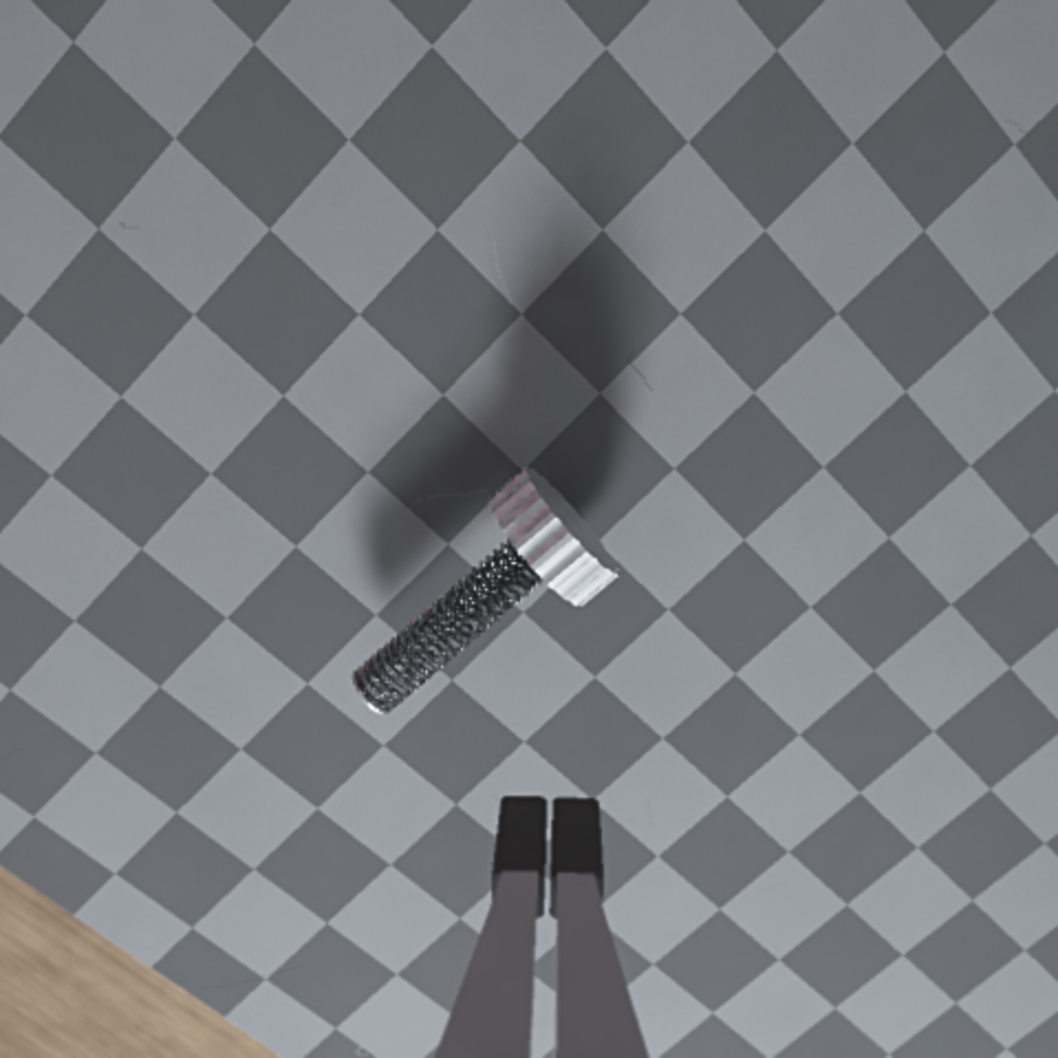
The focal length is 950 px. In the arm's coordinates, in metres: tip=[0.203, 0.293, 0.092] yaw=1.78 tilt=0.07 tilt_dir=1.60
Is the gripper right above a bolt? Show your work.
Bolt: pixel (492, 587)
Spot straight below the gripper: (532, 621)
Offset right in the image ≈ -0.008 m
Offset up in the image ≈ 0.015 m
Image right, in the arm's axes = (cos(yaw), sin(yaw)) = (cos(1.78), sin(1.78)) = (-0.208, 0.978)
Image up, in the arm's axes = (-sin(yaw), cos(yaw)) = (-0.978, -0.208)
Move = offset right × image right + offset up × image up = -0.008 × (-0.208, 0.978) + 0.015 × (-0.978, -0.208) = (-0.013, -0.011) m
Target = tip + move = (0.203, 0.293) + (-0.013, -0.011) = (0.190, 0.282) m
Distance to move = √((-0.013)² + (-0.011)²) = 0.017 m
Lined up (within 0.02 m)? 0.017 < 0.02, so yes
